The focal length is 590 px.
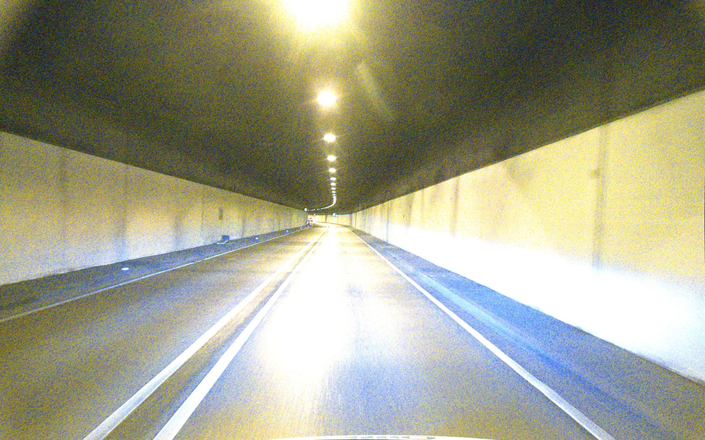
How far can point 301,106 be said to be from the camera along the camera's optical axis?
18.2 metres

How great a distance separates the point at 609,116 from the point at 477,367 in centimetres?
351

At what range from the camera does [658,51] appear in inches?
254

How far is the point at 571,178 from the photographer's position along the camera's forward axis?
8.64 metres

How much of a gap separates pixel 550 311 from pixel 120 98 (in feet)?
41.7

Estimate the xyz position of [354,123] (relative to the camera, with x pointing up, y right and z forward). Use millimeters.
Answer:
(3175, -150, 21257)

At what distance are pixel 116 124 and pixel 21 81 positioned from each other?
4862mm

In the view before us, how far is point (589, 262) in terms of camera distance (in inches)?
313

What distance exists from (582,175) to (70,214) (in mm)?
11147

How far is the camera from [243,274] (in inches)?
666

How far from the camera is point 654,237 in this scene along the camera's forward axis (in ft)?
20.9

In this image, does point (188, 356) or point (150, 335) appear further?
point (150, 335)

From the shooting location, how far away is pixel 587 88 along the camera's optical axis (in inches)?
326

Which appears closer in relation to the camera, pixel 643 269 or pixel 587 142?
pixel 643 269

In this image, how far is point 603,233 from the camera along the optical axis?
756 cm

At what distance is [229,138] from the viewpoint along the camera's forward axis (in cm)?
2580

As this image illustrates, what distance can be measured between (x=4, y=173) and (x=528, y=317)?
9.54m

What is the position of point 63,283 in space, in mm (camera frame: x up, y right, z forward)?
(-1331, -6076, 12226)

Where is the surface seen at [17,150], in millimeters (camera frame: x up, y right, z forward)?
(1195, -6484, 11271)

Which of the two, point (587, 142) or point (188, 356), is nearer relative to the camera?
point (188, 356)

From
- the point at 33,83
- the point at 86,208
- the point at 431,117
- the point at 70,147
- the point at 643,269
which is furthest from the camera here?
the point at 431,117

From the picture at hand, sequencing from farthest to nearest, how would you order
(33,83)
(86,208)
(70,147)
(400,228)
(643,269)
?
(400,228) → (86,208) → (70,147) → (33,83) → (643,269)

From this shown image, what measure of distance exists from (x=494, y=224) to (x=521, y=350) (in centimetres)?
584
